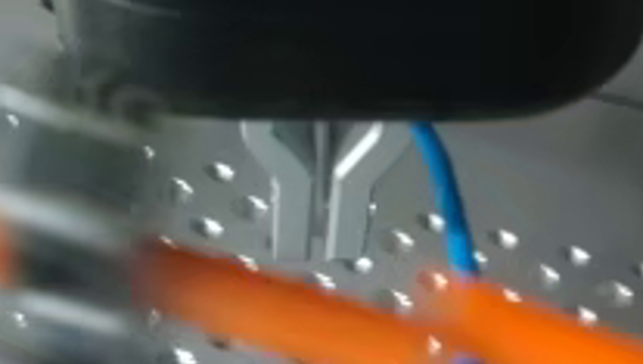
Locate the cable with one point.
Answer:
(448, 231)

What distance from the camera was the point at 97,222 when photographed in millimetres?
235

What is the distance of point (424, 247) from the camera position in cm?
25.5

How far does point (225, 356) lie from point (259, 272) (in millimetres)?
23

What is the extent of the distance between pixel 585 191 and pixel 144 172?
12.9cm

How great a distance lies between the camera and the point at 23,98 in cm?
25.6

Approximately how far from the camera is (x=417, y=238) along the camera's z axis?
25.7 centimetres

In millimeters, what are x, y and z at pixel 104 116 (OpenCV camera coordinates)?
(-60, -18, 259)

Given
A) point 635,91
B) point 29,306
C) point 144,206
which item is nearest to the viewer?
point 29,306

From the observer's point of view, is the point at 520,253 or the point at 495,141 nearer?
the point at 520,253

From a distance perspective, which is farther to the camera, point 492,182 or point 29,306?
point 492,182

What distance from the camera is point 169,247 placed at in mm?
236

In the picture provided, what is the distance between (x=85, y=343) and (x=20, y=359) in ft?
0.05

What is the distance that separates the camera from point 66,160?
24.6 cm

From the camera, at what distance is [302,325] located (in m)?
0.23

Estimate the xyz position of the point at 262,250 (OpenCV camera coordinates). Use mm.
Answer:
(-15, 18, 242)

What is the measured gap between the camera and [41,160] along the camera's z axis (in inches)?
9.61
